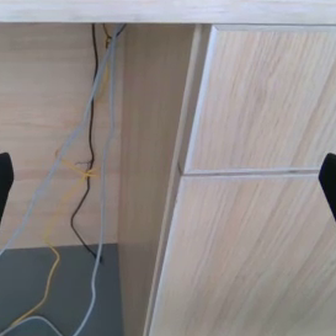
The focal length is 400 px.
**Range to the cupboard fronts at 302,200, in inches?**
That's 16.8 inches.

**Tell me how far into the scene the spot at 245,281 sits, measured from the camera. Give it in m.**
That's 0.524 metres.

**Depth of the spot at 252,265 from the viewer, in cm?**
Approximately 50.0 centimetres.

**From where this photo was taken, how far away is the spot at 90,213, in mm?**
The depth is 1054 millimetres.

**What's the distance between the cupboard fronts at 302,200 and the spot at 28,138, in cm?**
My estimate is 61.0 centimetres.

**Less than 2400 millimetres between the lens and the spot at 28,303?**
yes

